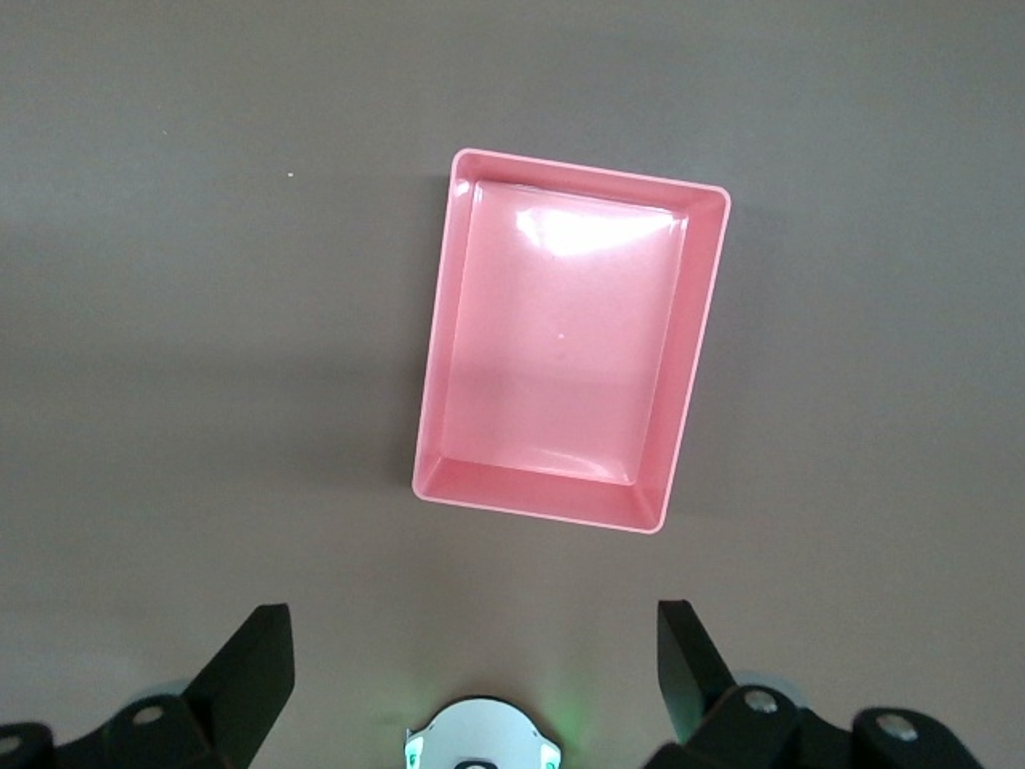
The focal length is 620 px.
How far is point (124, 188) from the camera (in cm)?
63.7
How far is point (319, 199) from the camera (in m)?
0.633
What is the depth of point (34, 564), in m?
0.730
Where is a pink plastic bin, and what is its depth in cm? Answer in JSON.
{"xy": [578, 273], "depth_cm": 63.8}
